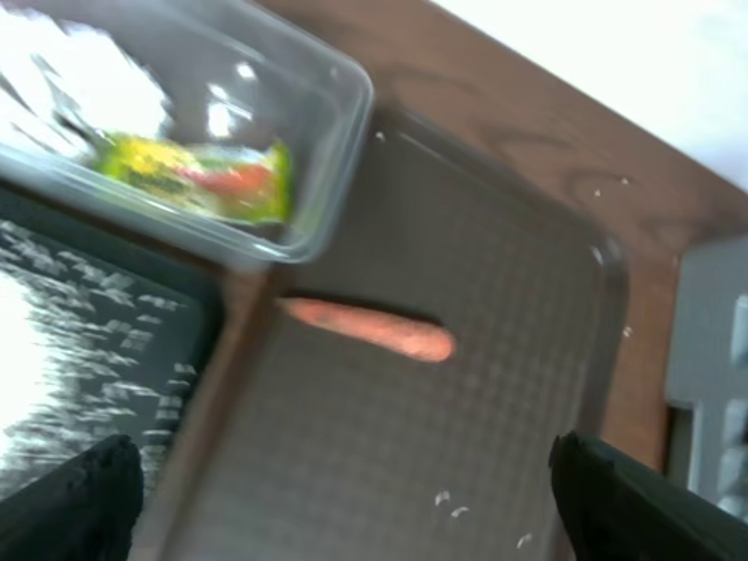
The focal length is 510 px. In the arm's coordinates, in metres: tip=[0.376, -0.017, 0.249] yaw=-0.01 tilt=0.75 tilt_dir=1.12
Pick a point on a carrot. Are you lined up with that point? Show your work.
Carrot: pixel (418, 340)
Going straight down, the gripper lands at: (195, 406)
Offset right in the image: about 0.157 m
Offset up in the image: about 0.049 m
Image right, in the arm's axes = (cos(yaw), sin(yaw)) = (cos(-0.01), sin(-0.01)) = (1.000, -0.010)
Image up, in the arm's axes = (-sin(yaw), cos(yaw)) = (0.010, 1.000)
Move = offset right * image right + offset up * image up = 0.157 * (1.000, -0.010) + 0.049 * (0.010, 1.000) = (0.157, 0.047) m
Target = tip + move = (0.376, -0.017) + (0.157, 0.047) = (0.533, 0.030) m
Distance to move = sqrt(0.157^2 + 0.047^2) = 0.164 m
Lined up (within 0.02 m)? 0.164 >= 0.02, so no
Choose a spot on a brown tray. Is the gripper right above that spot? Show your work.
Brown tray: pixel (365, 433)
Going straight down, the gripper lands at: (195, 406)
Offset right in the image: about 0.120 m
Offset up in the image: about -0.020 m
Image right, in the arm's axes = (cos(yaw), sin(yaw)) = (cos(-0.01), sin(-0.01)) = (1.000, -0.010)
Image up, in the arm's axes = (-sin(yaw), cos(yaw)) = (0.010, 1.000)
Move = offset right * image right + offset up * image up = 0.120 * (1.000, -0.010) + (-0.020) * (0.010, 1.000) = (0.120, -0.021) m
Target = tip + move = (0.376, -0.017) + (0.120, -0.021) = (0.496, -0.038) m
Distance to move = sqrt(0.120^2 + (-0.021)^2) = 0.122 m
Lined up (within 0.02 m)? 0.122 >= 0.02, so no
